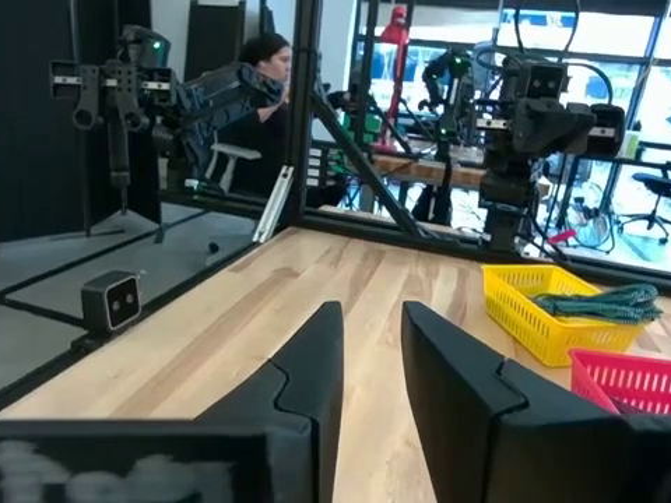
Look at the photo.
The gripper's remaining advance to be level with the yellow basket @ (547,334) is 29.2 cm.
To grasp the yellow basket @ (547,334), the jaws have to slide right.
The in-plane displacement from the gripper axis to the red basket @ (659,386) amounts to 25.7 cm right and 18.4 cm down.
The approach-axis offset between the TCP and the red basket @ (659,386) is 21.7 cm.
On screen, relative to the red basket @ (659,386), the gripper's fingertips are higher.
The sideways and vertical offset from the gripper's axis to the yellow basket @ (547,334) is 19.3 cm right and 17.9 cm down.
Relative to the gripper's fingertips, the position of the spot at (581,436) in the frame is lower.
